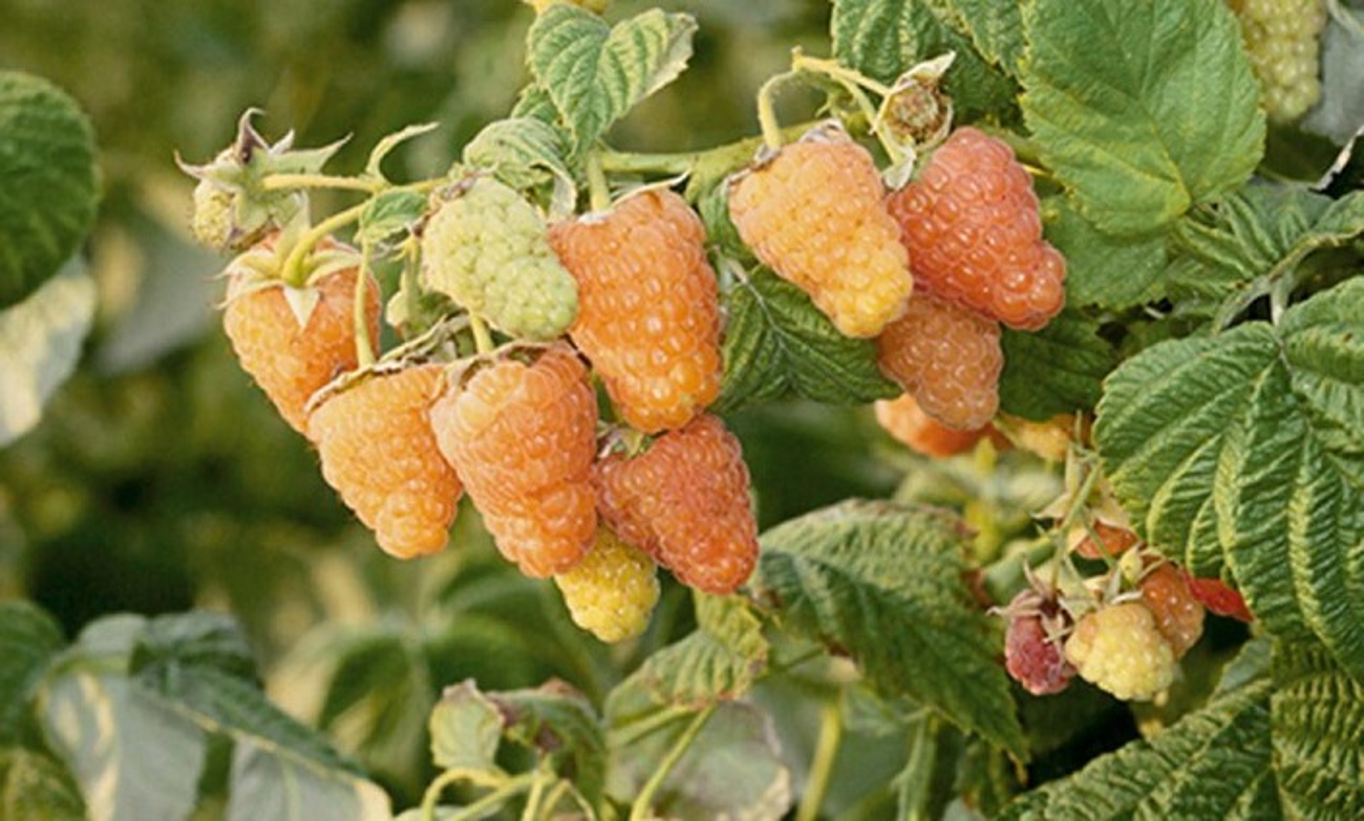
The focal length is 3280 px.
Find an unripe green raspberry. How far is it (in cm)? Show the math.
Pixel: (498, 262)
Endpoints: (444, 204), (562, 332)
Span in the image = sqrt((562 - 444)^2 + (332 - 204)^2) = 174 px
Real span ≈ 2.0 cm
Depth = focal length * real span / span in the image = 3280 * 2.0 / 174 = 37.7 cm
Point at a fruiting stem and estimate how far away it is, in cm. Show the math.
Pixel: (363, 312)
Endpoints: (363, 366), (365, 241)
Span in the image = sqrt((365 - 363)^2 + (366 - 241)^2) = 125 px
Real span ≈ 1.5 cm
Depth = focal length * real span / span in the image = 3280 * 1.5 / 125 = 39.4 cm
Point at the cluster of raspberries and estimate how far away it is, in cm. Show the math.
Pixel: (527, 397)
Endpoints: (229, 273), (748, 486)
Span in the image = sqrt((748 - 229)^2 + (486 - 273)^2) = 561 px
Real span ≈ 6.6 cm
Depth = focal length * real span / span in the image = 3280 * 6.6 / 561 = 38.6 cm
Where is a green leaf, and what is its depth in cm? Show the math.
Pixel: (892, 607)
Endpoints: (789, 521), (1025, 754)
Span in the image = sqrt((1025 - 789)^2 + (754 - 521)^2) = 332 px
Real span ≈ 4.8 cm
Depth = focal length * real span / span in the image = 3280 * 4.8 / 332 = 47.4 cm
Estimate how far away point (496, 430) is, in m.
0.375
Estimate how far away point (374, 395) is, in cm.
38.6
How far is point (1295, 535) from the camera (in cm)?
38.1
